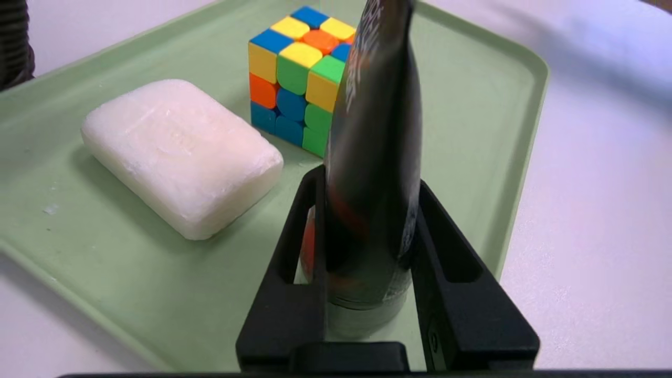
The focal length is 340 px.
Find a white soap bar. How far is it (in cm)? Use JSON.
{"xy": [179, 152], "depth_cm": 15.4}
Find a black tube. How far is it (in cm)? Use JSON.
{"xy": [378, 105], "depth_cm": 7.6}
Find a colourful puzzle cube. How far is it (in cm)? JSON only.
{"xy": [299, 73], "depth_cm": 16.9}
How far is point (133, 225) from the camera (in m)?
0.16
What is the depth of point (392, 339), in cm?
15.4
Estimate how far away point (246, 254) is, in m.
0.16
